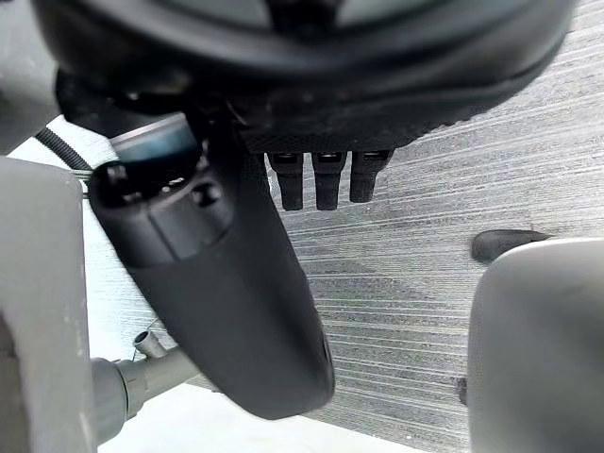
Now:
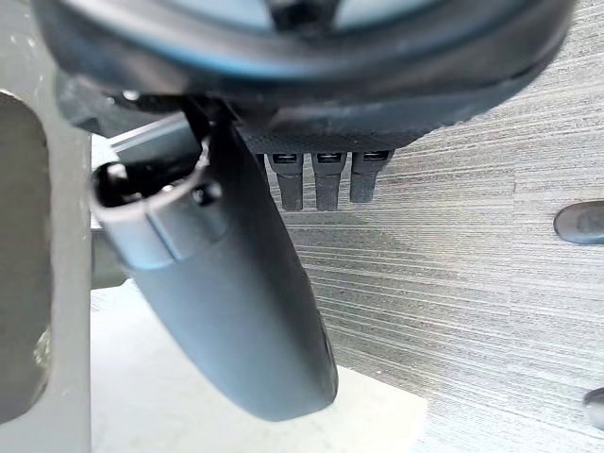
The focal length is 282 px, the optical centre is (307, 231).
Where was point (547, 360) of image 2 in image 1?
hidden
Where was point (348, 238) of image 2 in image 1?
[355, 289]
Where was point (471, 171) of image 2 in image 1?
[483, 213]
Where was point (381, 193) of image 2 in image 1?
[387, 240]
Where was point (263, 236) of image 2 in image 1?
on the gripper
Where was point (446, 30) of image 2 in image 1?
on the gripper
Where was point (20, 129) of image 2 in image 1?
out of view
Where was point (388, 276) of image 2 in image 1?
[406, 328]
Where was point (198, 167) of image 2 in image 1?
on the gripper
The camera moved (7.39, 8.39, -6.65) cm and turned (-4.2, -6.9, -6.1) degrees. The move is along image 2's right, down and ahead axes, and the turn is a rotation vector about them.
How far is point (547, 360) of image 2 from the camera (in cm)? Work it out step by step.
In image 1: hidden, so can't triangulate
Depth ≈ 47.9 cm
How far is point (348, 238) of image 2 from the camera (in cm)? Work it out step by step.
In image 1: (355, 289)
Lens distortion: small
With the camera's turn undone = (355, 289) rotated by (4.2, 6.9, 6.1) degrees = (384, 276)
Disparity in y = 276 - 238 = 38 px
Pixels from centre = 276 - 231 = 45 px
Depth = (focal length · move down - pixels from centre · move ahead) / disparity = (282 · 8.39 - 45 · (-6.65)) / 38 = (2365.98 - (-299.25)) / 38 = 2665.23 / 38 = 70.1 cm
